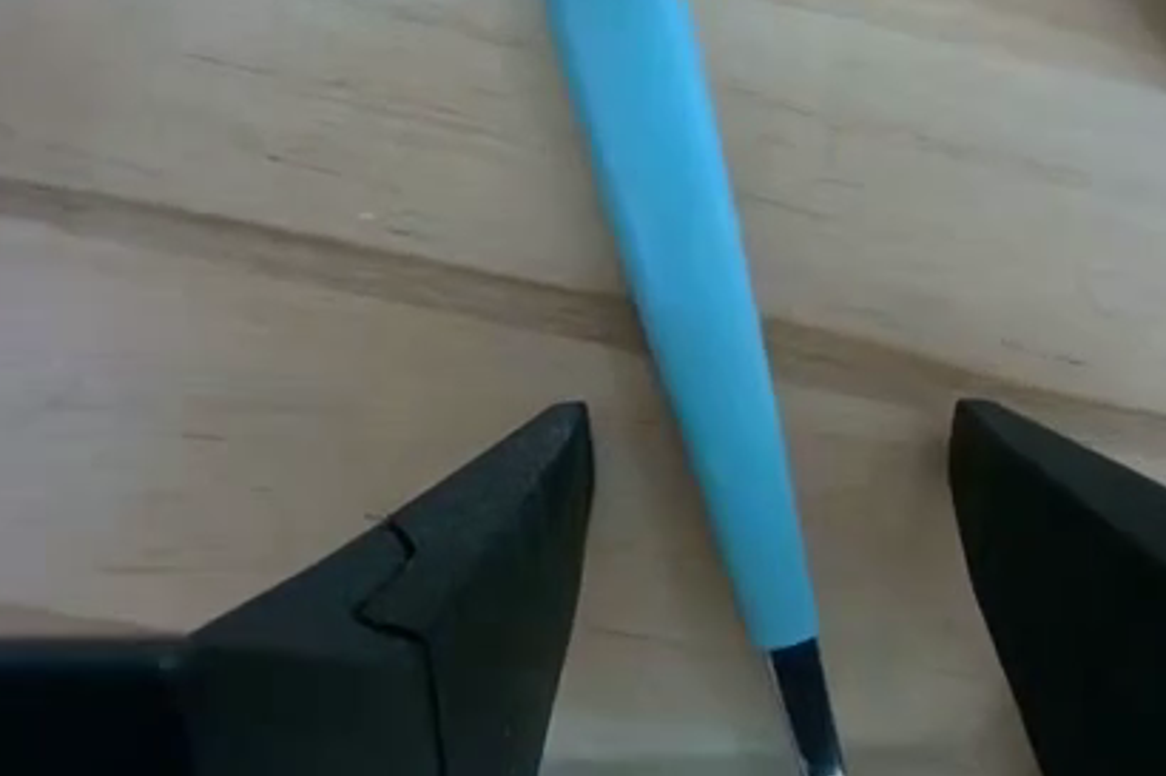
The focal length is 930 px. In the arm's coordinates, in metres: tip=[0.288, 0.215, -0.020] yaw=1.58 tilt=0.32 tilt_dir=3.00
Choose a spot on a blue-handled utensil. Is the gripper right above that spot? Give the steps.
Blue-handled utensil: pixel (661, 245)
Spot straight below the gripper: (775, 440)
Error right in the image ≈ -0.014 m
Error up in the image ≈ 0.023 m
Image right, in the arm's axes = (cos(yaw), sin(yaw)) = (cos(1.58), sin(1.58)) = (-0.009, 1.000)
Image up, in the arm's axes = (-sin(yaw), cos(yaw)) = (-1.000, -0.009)
Move = error right * image right + error up * image up = -0.014 * (-0.009, 1.000) + 0.023 * (-1.000, -0.009) = (-0.023, -0.014) m
Target = tip + move = (0.288, 0.215) + (-0.023, -0.014) = (0.265, 0.201) m
Distance to move = sqrt((-0.023)^2 + (-0.014)^2) = 0.027 m
Lined up (within 0.02 m)? 0.027 >= 0.02, so no
